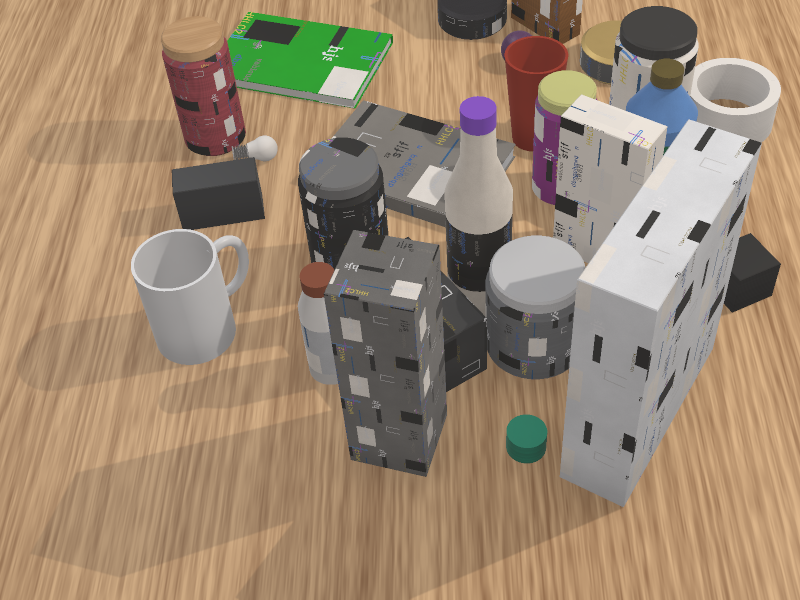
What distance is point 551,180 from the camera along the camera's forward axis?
113.3 centimetres

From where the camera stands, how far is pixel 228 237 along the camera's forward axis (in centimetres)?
103.4

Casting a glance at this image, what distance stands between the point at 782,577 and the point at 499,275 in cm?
33.0

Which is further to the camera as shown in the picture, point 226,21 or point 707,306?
point 226,21

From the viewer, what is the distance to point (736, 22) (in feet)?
4.45

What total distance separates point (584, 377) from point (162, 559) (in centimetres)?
37.5

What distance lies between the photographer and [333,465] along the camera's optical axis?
967mm

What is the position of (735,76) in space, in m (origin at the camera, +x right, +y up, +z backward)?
(0.370, 0.246, -1.236)

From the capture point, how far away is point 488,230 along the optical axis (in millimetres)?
978

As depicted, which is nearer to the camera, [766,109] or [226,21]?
[766,109]

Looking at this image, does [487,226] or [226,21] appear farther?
[226,21]

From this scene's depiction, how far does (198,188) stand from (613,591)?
1.851 ft

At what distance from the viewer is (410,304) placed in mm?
795

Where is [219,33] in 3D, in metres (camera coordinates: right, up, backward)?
(-0.186, 0.275, -1.156)

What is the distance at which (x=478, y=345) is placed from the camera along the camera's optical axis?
992 mm

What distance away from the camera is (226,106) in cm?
120.1

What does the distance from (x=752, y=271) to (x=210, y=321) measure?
0.50 meters

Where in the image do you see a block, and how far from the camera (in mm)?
[751,274], 1024 mm
